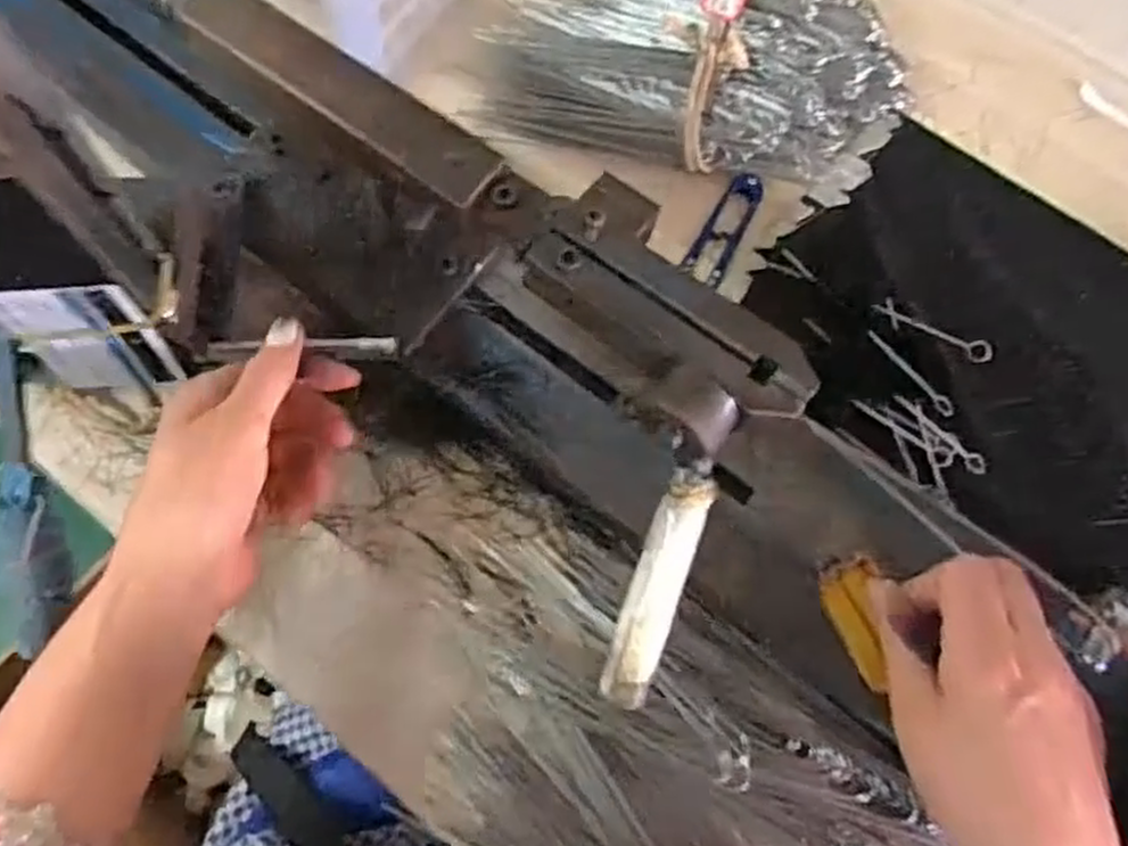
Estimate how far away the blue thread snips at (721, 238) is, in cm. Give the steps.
Endpoints: (756, 175), (698, 278)
Actual size: about 7.1 cm
Apparent size = sqrt((756 - 698)^2 + (278 - 175)^2) = 118 px
Focal length: about 860 px
Depth = focal length * actual size / apparent size = 860 * 7.1 / 118 = 51.7 cm
